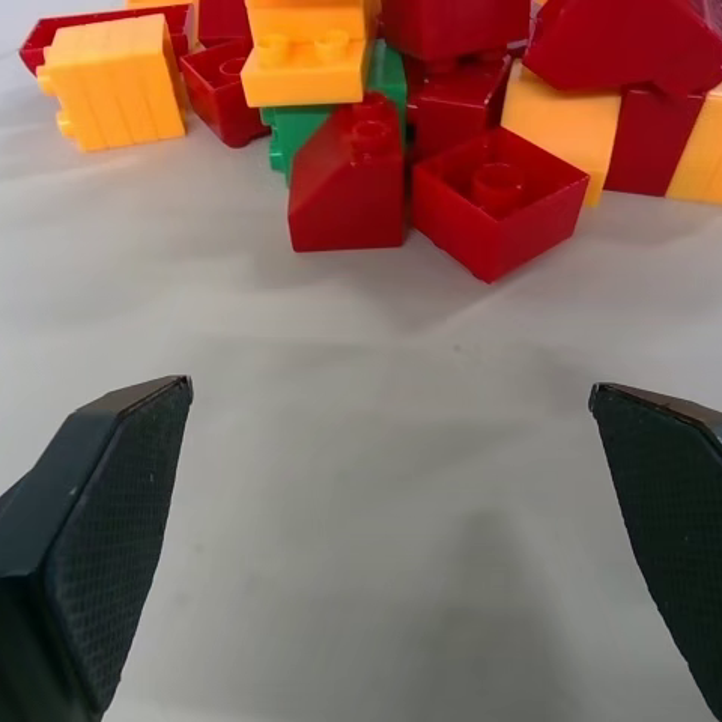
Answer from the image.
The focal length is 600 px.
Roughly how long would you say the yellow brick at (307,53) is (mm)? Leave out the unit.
34
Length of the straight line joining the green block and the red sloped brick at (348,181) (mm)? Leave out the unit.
33
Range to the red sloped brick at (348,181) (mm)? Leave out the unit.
157
